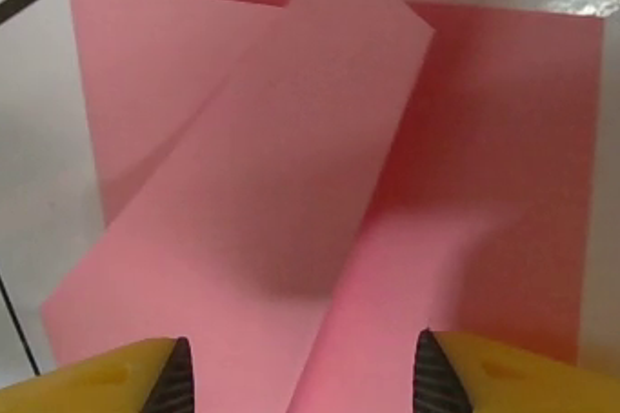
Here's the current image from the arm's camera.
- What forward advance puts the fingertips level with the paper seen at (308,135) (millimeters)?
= 19
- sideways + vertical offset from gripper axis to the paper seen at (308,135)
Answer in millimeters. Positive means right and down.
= (1, -24)
